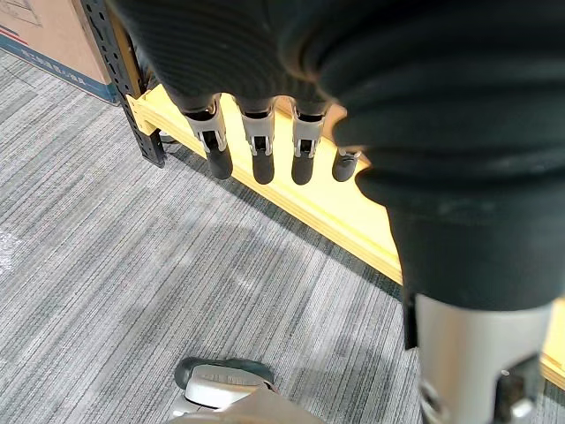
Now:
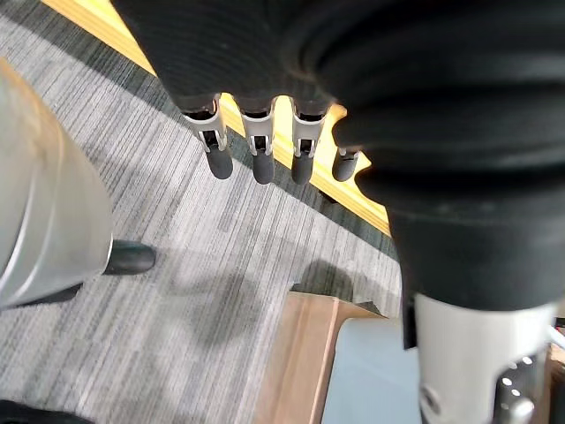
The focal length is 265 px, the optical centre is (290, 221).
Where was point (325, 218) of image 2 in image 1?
hidden
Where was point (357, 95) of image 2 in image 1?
on the gripper
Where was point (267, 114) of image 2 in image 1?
on the gripper
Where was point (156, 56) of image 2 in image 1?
on the gripper
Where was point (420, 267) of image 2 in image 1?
on the gripper
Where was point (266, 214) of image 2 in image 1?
[387, 335]
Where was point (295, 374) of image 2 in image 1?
out of view
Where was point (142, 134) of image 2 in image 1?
[274, 252]
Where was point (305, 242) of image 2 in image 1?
hidden
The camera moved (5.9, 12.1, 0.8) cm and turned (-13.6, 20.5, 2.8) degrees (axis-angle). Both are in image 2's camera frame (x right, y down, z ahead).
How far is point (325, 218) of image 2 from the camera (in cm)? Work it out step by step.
Match in image 1: hidden, so can't triangulate
Depth by eye ≈ 82.4 cm
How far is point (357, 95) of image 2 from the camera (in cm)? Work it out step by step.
Match in image 1: it moves with the camera, so can't triangulate
Depth by eye ≈ 6.0 cm
